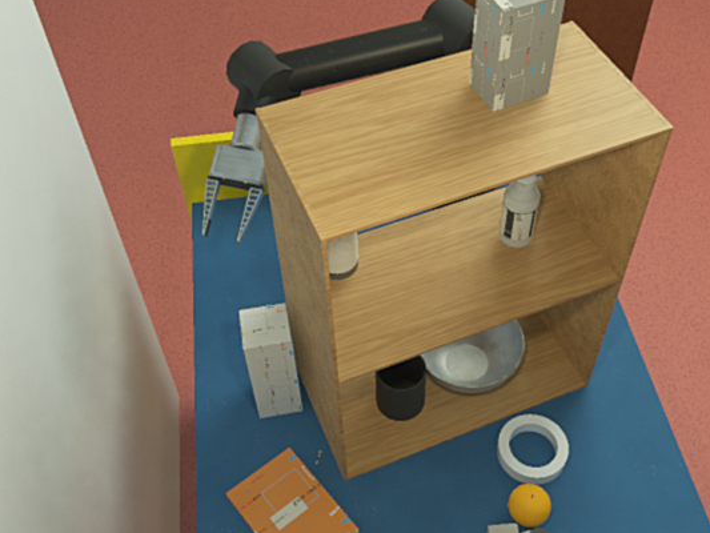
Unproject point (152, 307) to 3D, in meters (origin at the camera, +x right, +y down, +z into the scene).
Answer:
(-0.579, 0.116, 2.500)

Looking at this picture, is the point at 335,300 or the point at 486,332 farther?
the point at 486,332

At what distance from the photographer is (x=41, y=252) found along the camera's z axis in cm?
126.0

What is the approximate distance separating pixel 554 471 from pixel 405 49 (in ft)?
2.229

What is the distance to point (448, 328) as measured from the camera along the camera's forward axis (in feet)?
3.835

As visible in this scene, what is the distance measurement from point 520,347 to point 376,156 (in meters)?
0.564

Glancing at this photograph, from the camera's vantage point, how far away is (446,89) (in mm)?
1047

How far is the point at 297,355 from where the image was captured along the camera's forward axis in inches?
55.39

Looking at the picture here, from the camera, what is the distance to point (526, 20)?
0.934m

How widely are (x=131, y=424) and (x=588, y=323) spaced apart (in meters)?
0.900

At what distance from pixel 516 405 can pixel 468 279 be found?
0.987ft

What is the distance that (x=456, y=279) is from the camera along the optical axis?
1.222 metres

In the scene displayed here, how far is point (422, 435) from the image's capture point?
4.539 feet

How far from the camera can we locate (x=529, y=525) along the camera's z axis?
4.133 feet

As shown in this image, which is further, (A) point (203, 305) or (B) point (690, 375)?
(B) point (690, 375)

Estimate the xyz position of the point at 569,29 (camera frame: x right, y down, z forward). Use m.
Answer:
(0.279, -0.307, 1.116)

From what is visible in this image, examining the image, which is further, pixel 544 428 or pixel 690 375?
pixel 690 375
